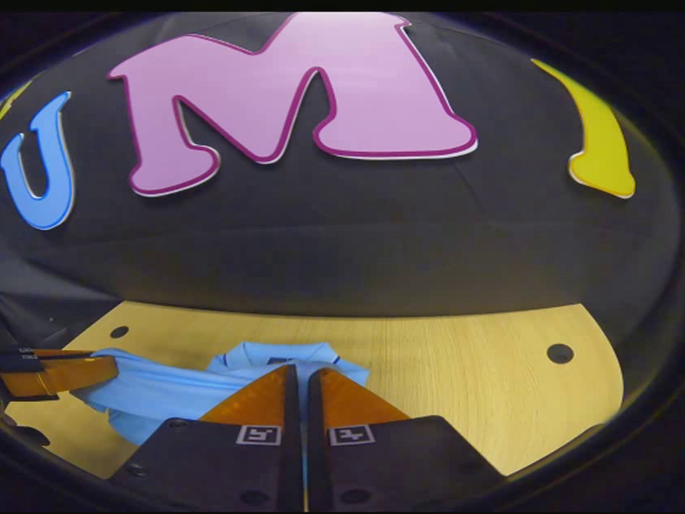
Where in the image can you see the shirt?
[160, 392]

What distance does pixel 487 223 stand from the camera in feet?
0.900

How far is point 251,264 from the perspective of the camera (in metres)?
0.334

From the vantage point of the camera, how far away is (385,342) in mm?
409

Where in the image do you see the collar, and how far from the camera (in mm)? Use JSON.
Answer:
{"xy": [286, 354], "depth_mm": 379}

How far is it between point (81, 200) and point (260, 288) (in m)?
0.364

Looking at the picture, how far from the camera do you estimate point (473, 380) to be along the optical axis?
0.308 m

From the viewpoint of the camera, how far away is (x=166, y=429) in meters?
0.052

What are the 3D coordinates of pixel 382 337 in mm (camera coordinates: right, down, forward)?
(72, 153, 423)

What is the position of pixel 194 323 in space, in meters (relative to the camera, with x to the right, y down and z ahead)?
(-0.318, 0.165, 0.485)

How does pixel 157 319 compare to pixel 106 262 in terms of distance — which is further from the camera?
pixel 157 319

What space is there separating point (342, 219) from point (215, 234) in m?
0.161

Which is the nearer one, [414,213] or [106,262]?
[414,213]

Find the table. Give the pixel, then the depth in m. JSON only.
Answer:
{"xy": [470, 388], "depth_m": 0.294}

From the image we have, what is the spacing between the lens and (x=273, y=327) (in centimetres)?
46.3

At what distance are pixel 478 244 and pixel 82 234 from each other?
63.2 cm

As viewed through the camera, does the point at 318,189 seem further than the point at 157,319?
No

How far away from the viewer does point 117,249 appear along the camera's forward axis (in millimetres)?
333

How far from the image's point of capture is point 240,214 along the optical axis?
0.277 meters

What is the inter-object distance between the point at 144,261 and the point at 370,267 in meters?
0.373
